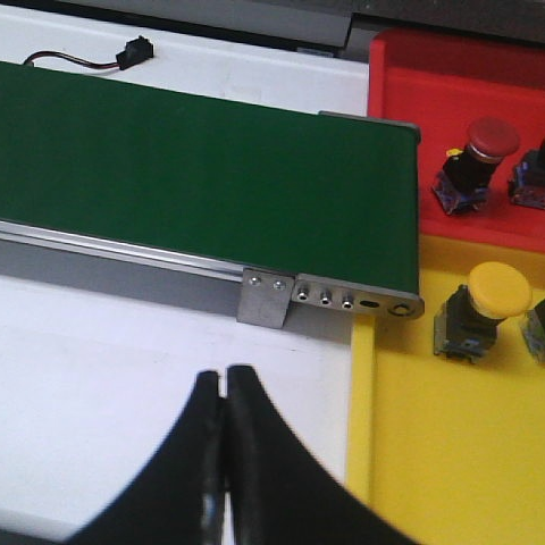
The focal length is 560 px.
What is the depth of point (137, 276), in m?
0.424
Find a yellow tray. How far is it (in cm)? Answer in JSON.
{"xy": [468, 453], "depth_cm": 35.7}
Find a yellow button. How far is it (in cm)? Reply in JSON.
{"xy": [499, 286], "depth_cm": 34.1}
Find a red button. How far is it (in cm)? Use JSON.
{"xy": [493, 136], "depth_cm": 41.5}
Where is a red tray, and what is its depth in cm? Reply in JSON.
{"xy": [437, 82], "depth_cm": 56.8}
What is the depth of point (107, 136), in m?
0.407
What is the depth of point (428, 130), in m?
0.529
